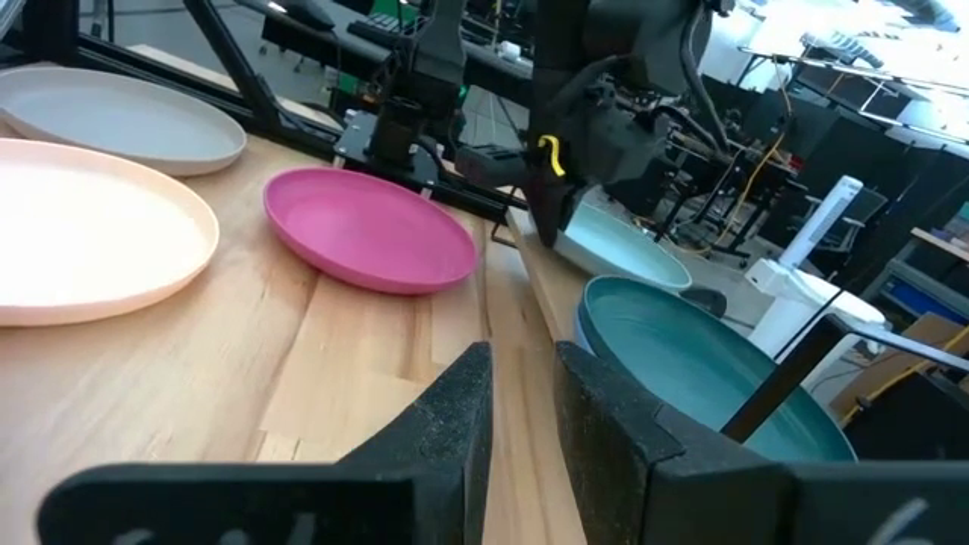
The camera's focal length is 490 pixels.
<question>What's the spacing between the jaw tips and the pink plate located at x=374, y=235 (centimeters)? Just the number.</question>
<answer>38.7</answer>
<question>How far left or right of the fingertips is the dark teal plate located at x=688, y=356 (centimeters)? Just the number. Use signs: + is right.</question>
<answer>+15.9</answer>
<question>How far forward along the approach axis does the dark teal plate located at x=688, y=356 sit relative to the gripper's fingertips (centimeters)? Just the number.</question>
<answer>26.5</answer>
